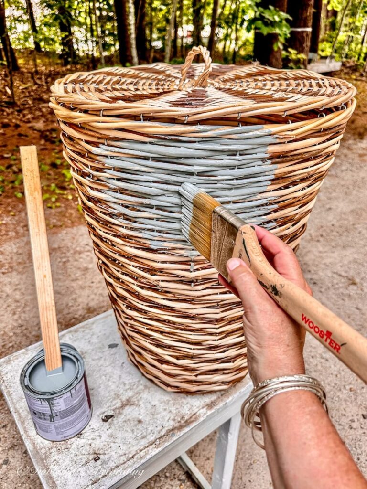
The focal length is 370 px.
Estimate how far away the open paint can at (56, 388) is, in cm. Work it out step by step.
Endpoints: (42, 348), (71, 437)
Physical span: about 22.0 cm
Span in the image = sqrt((71 - 42)^2 + (437 - 348)^2) = 94 px
Depth = focal length * physical span / span in the image = 370 * 22.0 / 94 = 86.6 cm
